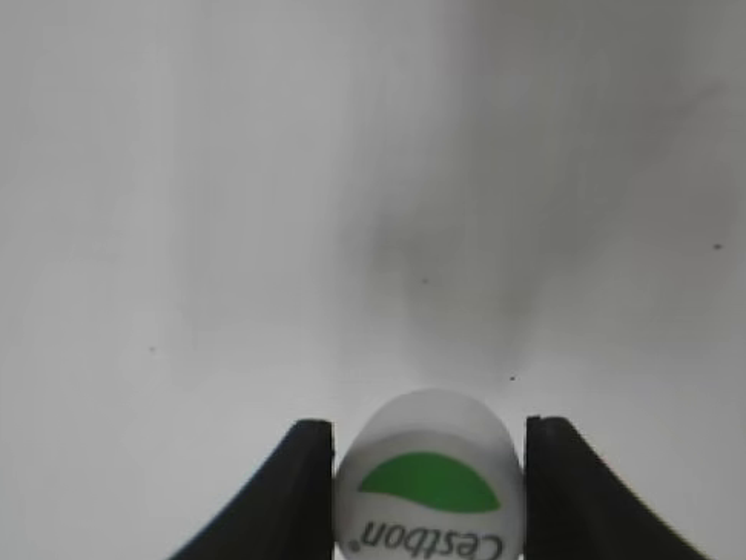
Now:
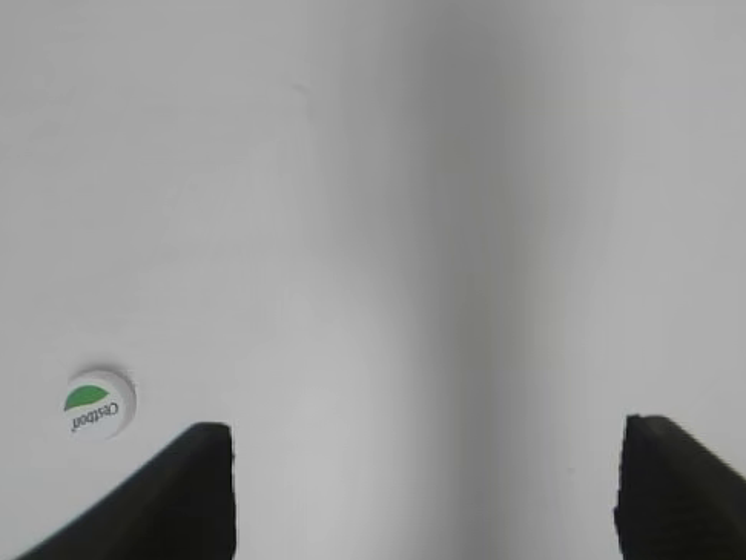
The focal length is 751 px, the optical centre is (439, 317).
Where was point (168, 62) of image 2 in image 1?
out of view
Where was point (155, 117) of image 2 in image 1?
out of view
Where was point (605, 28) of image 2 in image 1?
out of view
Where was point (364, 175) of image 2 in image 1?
out of view
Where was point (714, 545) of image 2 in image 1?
on the gripper
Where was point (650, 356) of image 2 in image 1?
out of view
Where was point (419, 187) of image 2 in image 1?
out of view
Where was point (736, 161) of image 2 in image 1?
out of view
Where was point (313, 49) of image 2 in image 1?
out of view
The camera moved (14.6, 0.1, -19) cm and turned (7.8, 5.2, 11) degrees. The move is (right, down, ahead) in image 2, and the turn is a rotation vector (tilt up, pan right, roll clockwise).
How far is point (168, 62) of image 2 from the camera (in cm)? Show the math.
Same point in image 1: out of view, so can't triangulate
Depth ≈ 32.9 cm
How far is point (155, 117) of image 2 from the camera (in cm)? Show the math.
Same point in image 1: out of view, so can't triangulate
Depth ≈ 33.2 cm
